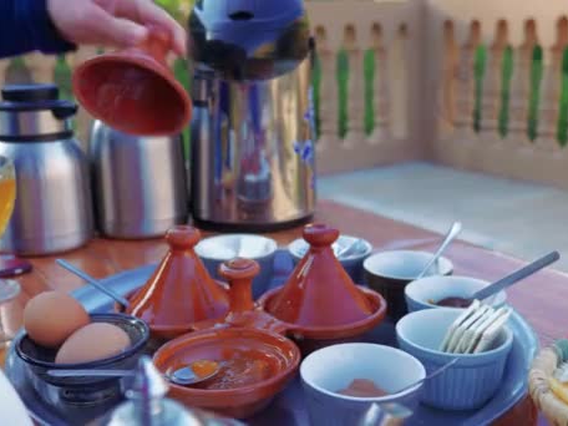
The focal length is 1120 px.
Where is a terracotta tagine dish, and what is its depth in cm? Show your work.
Location: (234, 353)
Opposite edges: (214, 411), (259, 268)
Size in pixels = √((259 - 214)² + (411 - 268)²) = 150 px
Physical size ≈ 12.1 cm
Distance = focal length · physical size / size in pixels = 1120 · 12.1 / 150 = 90.3 cm
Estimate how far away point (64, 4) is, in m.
1.355
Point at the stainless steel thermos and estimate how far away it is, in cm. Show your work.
Location: (40, 170)
Opposite edges: (20, 86), (59, 250)
Size in pixels = √((59 - 20)² + (250 - 86)²) = 169 px
Physical size ≈ 19.3 cm
Distance = focal length · physical size / size in pixels = 1120 · 19.3 / 169 = 127.9 cm
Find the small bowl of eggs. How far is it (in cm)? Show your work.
Location: (77, 349)
Opposite edges: (16, 339), (137, 359)
Size in pixels = √((137 - 16)² + (359 - 339)²) = 123 px
Physical size ≈ 9.8 cm
Distance = focal length · physical size / size in pixels = 1120 · 9.8 / 123 = 89.2 cm
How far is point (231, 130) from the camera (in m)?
1.360
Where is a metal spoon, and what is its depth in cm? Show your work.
Location: (172, 376)
Opposite edges: (47, 373), (216, 375)
Size in pixels = √((216 - 47)² + (375 - 373)²) = 169 px
Physical size ≈ 13.0 cm
Distance = focal length · physical size / size in pixels = 1120 · 13.0 / 169 = 86.2 cm
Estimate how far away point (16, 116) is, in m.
1.274
